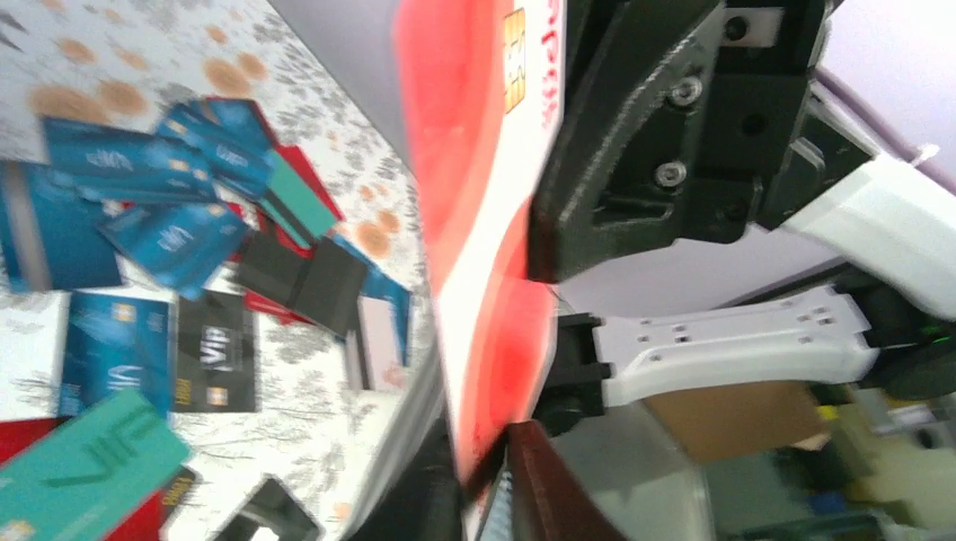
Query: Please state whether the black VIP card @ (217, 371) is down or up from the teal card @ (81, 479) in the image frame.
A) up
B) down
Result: A)
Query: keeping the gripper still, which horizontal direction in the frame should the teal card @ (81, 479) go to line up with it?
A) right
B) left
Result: A)
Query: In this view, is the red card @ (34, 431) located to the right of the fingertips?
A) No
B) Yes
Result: A)
